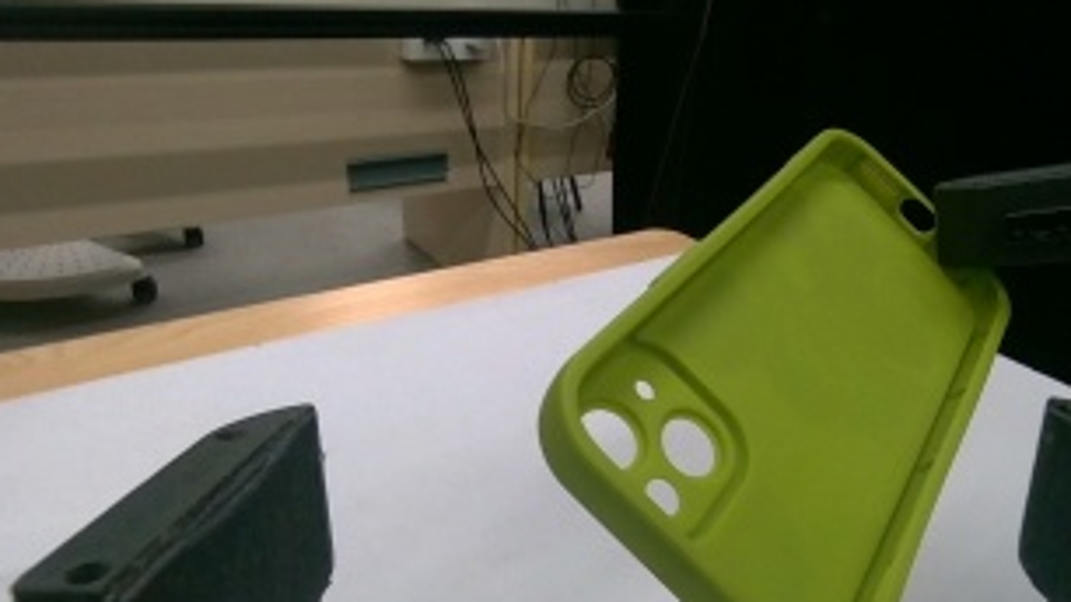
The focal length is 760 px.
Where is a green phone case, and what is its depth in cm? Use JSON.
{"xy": [757, 411], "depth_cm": 16.1}
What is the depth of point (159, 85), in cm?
120.7
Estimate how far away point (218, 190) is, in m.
1.338
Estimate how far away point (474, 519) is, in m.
0.322
